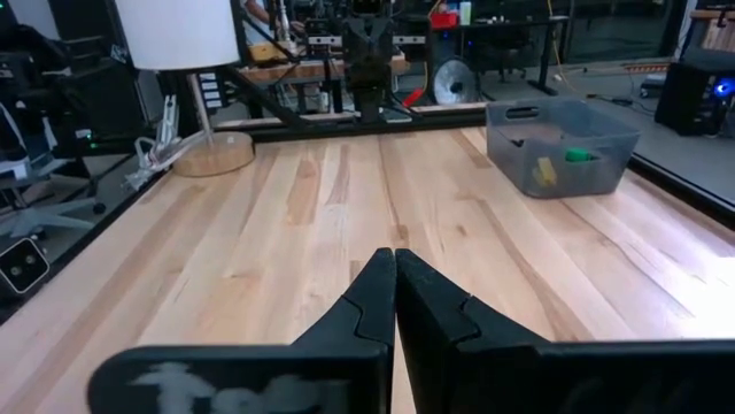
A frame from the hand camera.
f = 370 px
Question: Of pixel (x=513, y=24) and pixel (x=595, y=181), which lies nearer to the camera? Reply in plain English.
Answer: Out of pixel (x=513, y=24) and pixel (x=595, y=181), closest to the camera is pixel (x=595, y=181).

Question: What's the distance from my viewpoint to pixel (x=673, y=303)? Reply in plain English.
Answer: In this image, the depth of pixel (x=673, y=303) is roughly 311mm.

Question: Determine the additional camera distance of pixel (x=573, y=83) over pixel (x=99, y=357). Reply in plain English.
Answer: Along the optical axis, pixel (x=573, y=83) is offset behind pixel (x=99, y=357) by 3525mm.

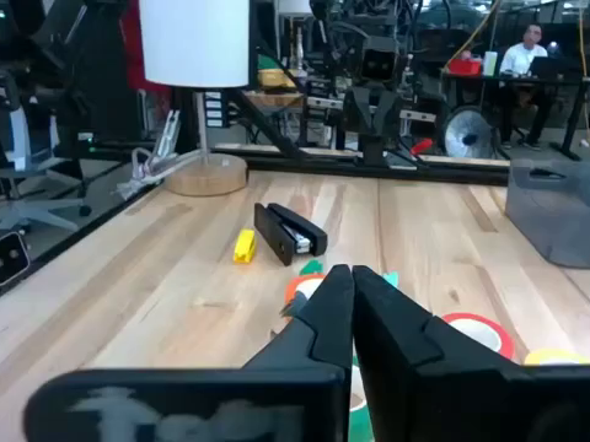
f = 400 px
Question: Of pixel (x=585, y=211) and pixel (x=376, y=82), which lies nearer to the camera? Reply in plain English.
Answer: Out of pixel (x=585, y=211) and pixel (x=376, y=82), closest to the camera is pixel (x=585, y=211).

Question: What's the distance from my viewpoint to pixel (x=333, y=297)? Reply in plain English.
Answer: In this image, the depth of pixel (x=333, y=297) is roughly 84mm.

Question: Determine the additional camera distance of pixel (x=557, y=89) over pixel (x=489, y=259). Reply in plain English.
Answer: Along the optical axis, pixel (x=557, y=89) is offset behind pixel (x=489, y=259) by 2880mm.

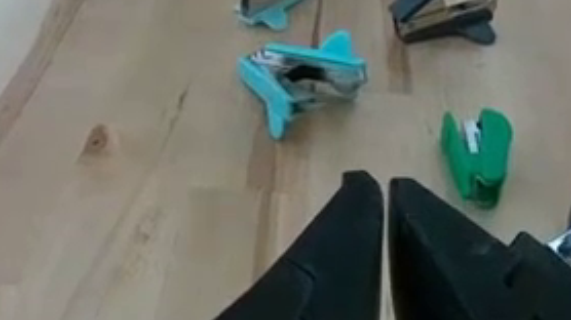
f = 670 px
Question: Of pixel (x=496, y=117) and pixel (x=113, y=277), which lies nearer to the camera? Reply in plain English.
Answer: Out of pixel (x=496, y=117) and pixel (x=113, y=277), closest to the camera is pixel (x=113, y=277).

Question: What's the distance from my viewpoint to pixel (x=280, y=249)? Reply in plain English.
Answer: In this image, the depth of pixel (x=280, y=249) is roughly 198mm.

